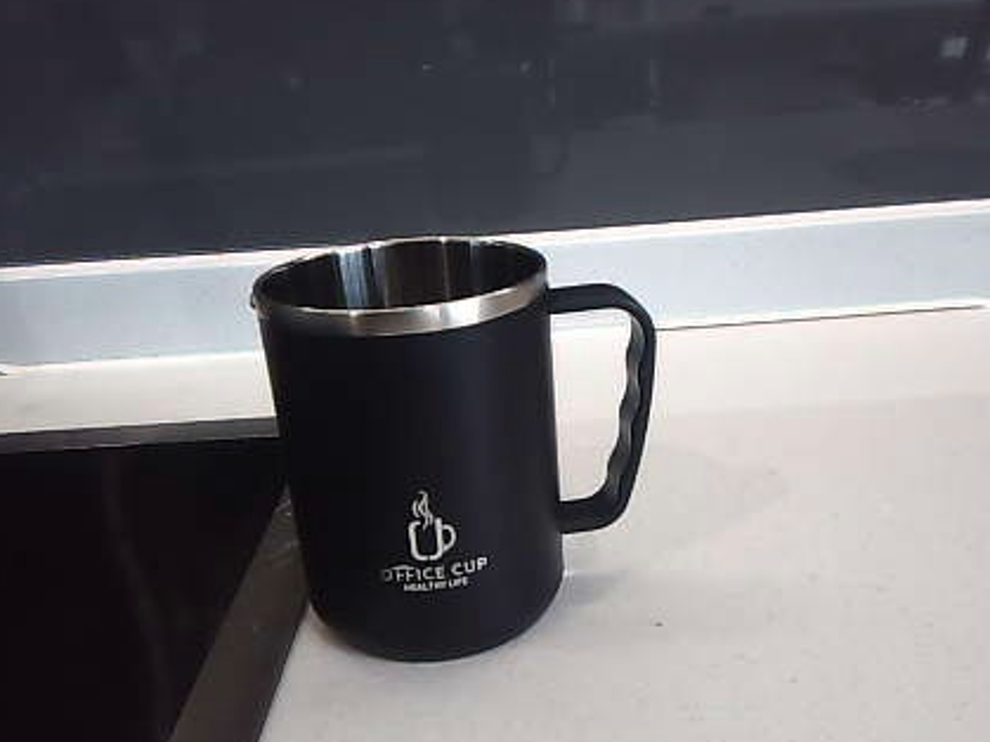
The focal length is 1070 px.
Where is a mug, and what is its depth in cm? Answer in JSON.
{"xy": [409, 447], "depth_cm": 28.9}
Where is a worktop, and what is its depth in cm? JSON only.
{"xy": [896, 636], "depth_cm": 32.0}
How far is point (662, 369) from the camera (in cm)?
55.0
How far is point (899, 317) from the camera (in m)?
0.601
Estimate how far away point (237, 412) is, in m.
0.525
